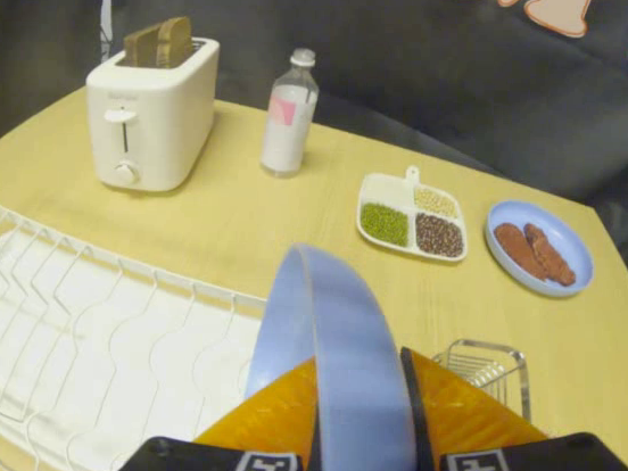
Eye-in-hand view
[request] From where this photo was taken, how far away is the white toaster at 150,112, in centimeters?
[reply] 36.3
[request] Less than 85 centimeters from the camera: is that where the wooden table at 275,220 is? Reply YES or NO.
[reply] YES
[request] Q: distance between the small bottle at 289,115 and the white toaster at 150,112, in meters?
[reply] 0.184
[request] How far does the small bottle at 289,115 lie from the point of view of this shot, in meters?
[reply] 0.466
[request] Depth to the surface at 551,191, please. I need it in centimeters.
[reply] 77.8
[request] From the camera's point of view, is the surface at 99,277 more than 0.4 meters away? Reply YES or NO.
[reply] NO
